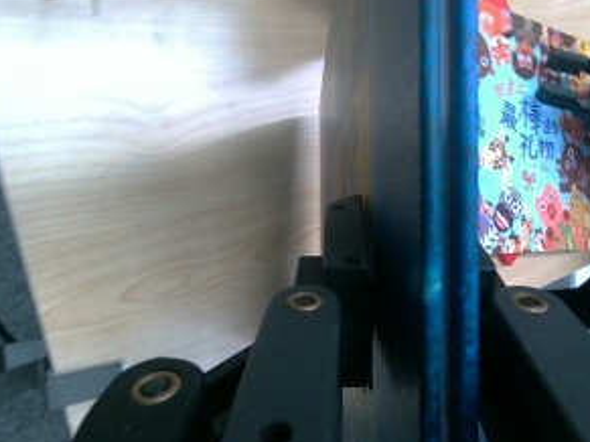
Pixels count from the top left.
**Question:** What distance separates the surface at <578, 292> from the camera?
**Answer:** about 60.5 cm

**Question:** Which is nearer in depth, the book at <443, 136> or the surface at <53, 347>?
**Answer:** the book at <443, 136>

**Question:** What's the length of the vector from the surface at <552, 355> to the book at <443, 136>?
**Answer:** about 3.5 cm

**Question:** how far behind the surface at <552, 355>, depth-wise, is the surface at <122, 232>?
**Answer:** about 25.2 cm

